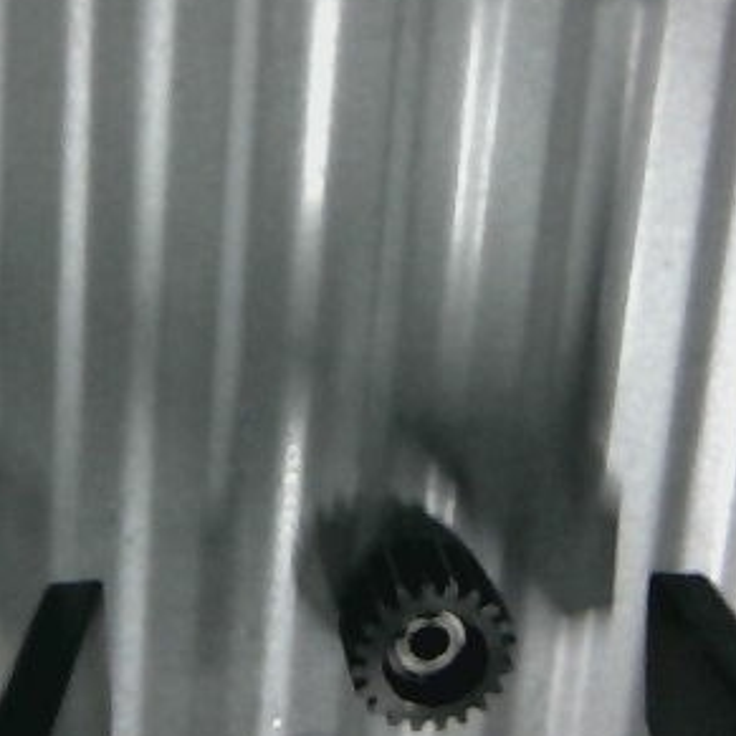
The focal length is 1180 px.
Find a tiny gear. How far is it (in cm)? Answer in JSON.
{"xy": [423, 623], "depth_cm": 15.2}
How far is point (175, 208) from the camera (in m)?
0.15
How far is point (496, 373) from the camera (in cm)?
15.5
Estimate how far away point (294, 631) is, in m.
0.16
